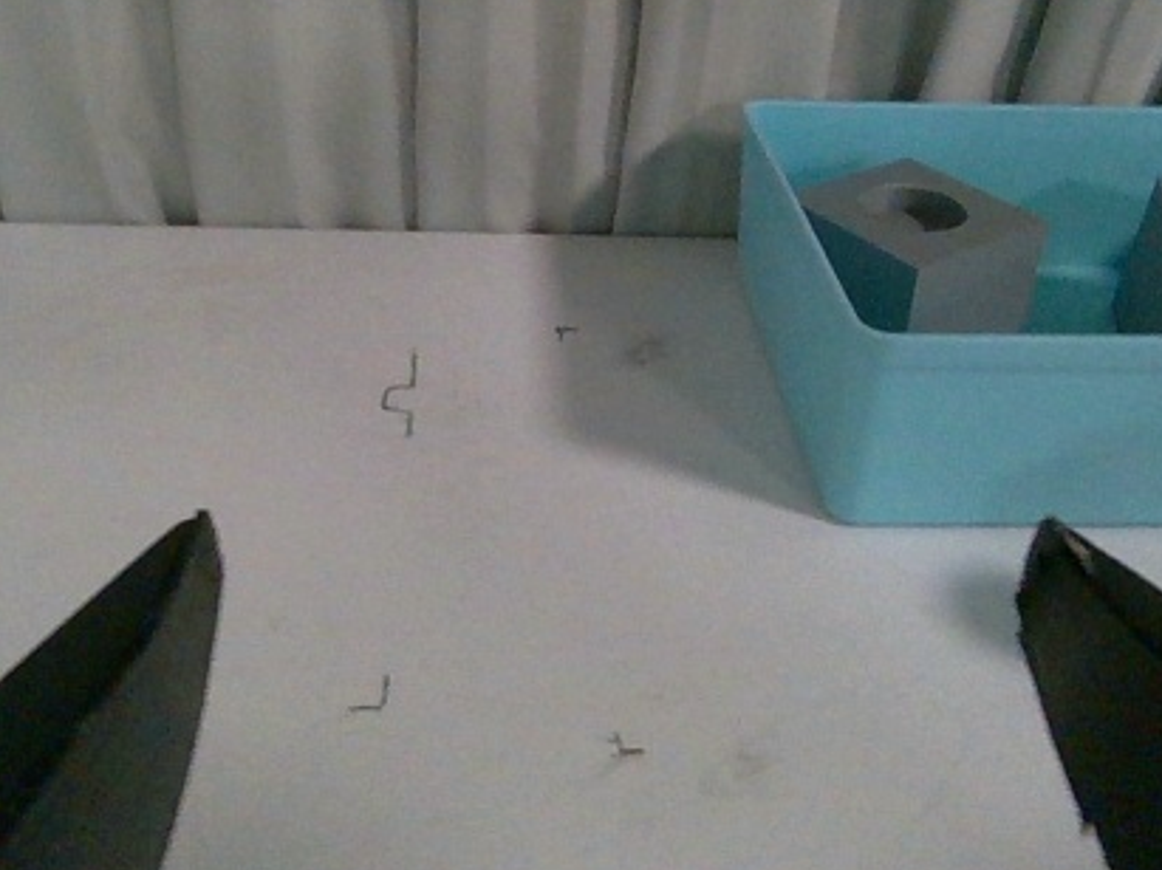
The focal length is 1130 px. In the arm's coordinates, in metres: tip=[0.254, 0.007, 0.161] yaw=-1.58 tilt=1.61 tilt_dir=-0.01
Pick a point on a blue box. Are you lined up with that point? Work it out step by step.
Blue box: pixel (937, 430)
Where the gripper would land if lowered straight down: below the picture
Error right in the picture ≈ 0.173 m
Error up in the picture ≈ 0.288 m
Picture right, in the arm's axes = (cos(yaw), sin(yaw)) = (cos(-1.58), sin(-1.58)) = (-0.009, -1.000)
Picture up, in the arm's axes = (-sin(yaw), cos(yaw)) = (1.000, -0.009)
Move = error right × picture right + error up × picture up = 0.173 × (-0.009, -1.000) + 0.288 × (1.000, -0.009) = (0.286, -0.176) m
Target = tip + move = (0.254, 0.007) + (0.286, -0.176) = (0.540, -0.169) m
Length of the move = √(0.286² + (-0.176)²) = 0.336 m
Lined up (within 0.02 m)? 0.336 ≥ 0.02, so no
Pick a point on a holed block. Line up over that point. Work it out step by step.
Holed block: pixel (931, 255)
Where the gripper would land if lowered straight down: below the picture
Error right in the picture ≈ 0.193 m
Error up in the picture ≈ 0.373 m
Picture right, in the arm's axes = (cos(yaw), sin(yaw)) = (cos(-1.58), sin(-1.58)) = (-0.009, -1.000)
Picture up, in the arm's axes = (-sin(yaw), cos(yaw)) = (1.000, -0.009)
Move = error right × picture right + error up × picture up = 0.193 × (-0.009, -1.000) + 0.373 × (1.000, -0.009) = (0.371, -0.196) m
Target = tip + move = (0.254, 0.007) + (0.371, -0.196) = (0.625, -0.189) m
Length of the move = √(0.371² + (-0.196)²) = 0.420 m
Lined up before moving (within 0.02 m)? 0.420 ≥ 0.02, so no
